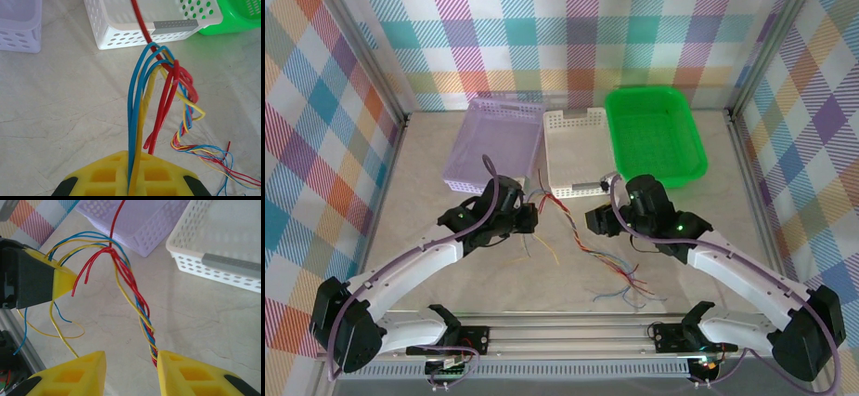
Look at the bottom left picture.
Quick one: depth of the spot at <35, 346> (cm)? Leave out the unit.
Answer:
40.3
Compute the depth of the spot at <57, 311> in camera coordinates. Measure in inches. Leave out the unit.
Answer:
16.4
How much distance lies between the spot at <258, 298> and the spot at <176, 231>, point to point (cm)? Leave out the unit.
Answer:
16.7
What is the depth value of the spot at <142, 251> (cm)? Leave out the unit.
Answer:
35.1
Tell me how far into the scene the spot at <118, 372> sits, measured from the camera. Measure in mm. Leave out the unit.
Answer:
290
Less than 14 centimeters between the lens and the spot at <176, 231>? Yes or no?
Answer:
no
